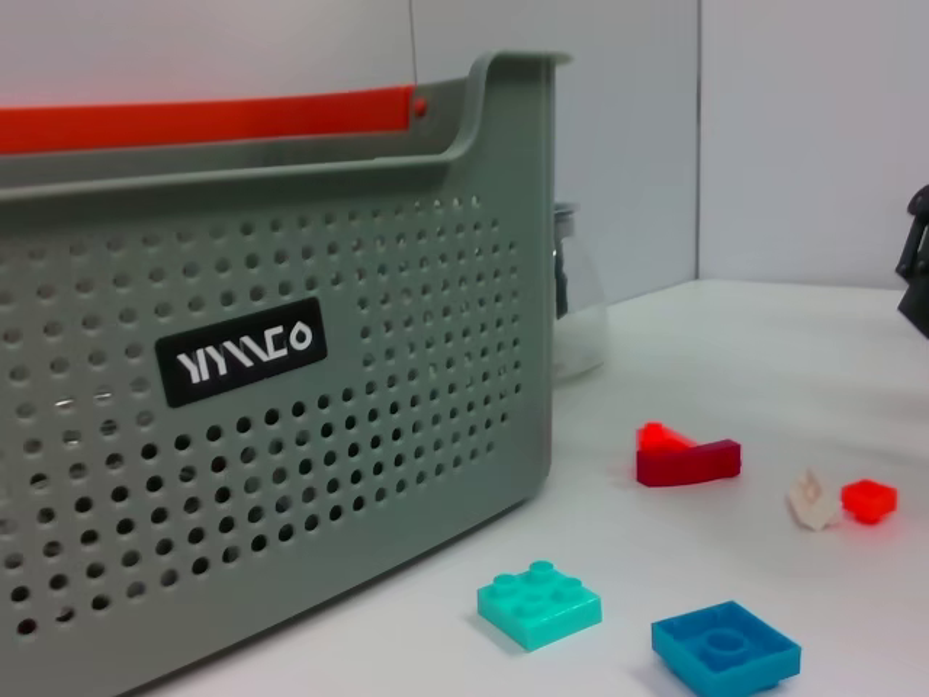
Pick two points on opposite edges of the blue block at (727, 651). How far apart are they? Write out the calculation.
Actual size: about 3.5 cm
Edge pixels: (670, 667), (783, 636)
Apparent size = sqrt((783 - 670)^2 + (667 - 636)^2) = 117 px
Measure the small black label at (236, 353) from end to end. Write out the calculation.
Actual size: about 5.6 cm
Edge pixels: (161, 374), (322, 331)
Apparent size = sqrt((322 - 161)^2 + (374 - 331)^2) = 167 px
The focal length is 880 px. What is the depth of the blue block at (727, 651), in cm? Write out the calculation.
Depth = focal length * actual size / apparent size = 880 * 3.5 / 117 = 26.3 cm
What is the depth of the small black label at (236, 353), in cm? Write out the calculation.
Depth = focal length * actual size / apparent size = 880 * 5.6 / 167 = 29.5 cm
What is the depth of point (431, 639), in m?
0.304
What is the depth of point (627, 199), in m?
0.847
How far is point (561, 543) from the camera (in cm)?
36.6
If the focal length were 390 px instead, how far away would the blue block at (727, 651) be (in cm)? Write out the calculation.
Depth = focal length * actual size / apparent size = 390 * 3.5 / 117 = 11.7 cm
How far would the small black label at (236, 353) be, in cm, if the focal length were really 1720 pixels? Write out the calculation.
Depth = focal length * actual size / apparent size = 1720 * 5.6 / 167 = 57.7 cm
